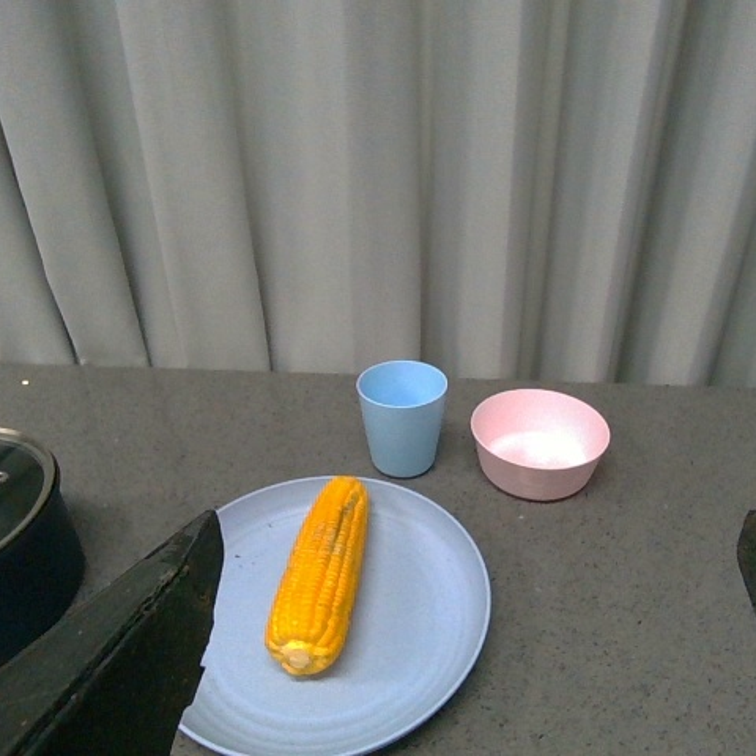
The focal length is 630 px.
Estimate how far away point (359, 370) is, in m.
0.72
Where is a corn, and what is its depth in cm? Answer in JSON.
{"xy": [312, 605], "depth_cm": 37.3}
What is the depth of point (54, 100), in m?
0.57
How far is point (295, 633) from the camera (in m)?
0.36
